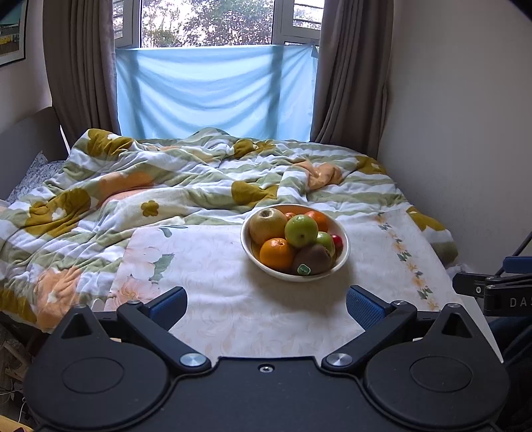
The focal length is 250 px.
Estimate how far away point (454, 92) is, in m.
0.694
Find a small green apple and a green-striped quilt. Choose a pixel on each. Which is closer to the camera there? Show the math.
Small green apple: pixel (302, 228), depth ~ 37.4 cm
Green-striped quilt: pixel (65, 236), depth ~ 68.0 cm
Comparison: 37.4 < 68.0
Closer to the camera: small green apple
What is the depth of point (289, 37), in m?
1.166
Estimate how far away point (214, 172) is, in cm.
94.3
